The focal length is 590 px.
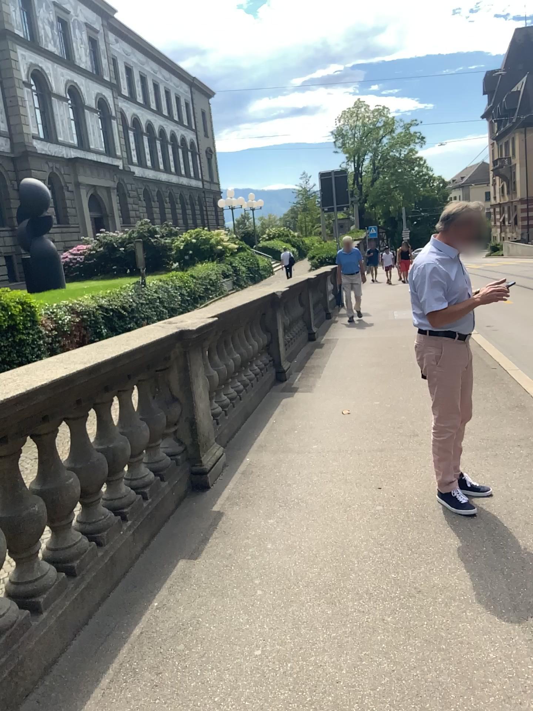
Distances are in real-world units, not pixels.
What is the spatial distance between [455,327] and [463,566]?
1.20m

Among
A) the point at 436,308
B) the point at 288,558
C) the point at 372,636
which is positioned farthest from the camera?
the point at 436,308

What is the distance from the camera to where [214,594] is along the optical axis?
8.44ft

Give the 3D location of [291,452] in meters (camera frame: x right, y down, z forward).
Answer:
(0.19, 0.76, 4.30)

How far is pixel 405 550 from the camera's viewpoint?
2857 mm

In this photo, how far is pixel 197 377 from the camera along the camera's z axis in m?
3.79

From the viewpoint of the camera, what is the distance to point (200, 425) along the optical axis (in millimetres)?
3816

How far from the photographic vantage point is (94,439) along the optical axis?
2816mm

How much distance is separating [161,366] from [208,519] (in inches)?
36.0

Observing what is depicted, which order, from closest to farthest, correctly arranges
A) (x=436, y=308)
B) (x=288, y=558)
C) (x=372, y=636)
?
1. (x=372, y=636)
2. (x=288, y=558)
3. (x=436, y=308)

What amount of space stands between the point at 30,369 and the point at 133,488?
1.11m

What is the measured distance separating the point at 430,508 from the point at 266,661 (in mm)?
1482

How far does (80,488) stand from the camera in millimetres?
2580

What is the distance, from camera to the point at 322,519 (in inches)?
127

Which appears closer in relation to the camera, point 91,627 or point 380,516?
point 91,627

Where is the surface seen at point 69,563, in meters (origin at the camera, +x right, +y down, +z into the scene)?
(-0.79, 0.87, 2.38)

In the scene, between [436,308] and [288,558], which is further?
[436,308]

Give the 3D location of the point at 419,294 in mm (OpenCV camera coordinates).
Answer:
(818, -283, 3146)

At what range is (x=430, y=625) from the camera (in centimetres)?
230

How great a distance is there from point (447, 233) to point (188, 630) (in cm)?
225

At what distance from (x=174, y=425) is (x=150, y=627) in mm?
1416

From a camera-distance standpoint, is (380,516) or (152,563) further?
(380,516)

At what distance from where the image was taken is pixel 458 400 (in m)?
3.22
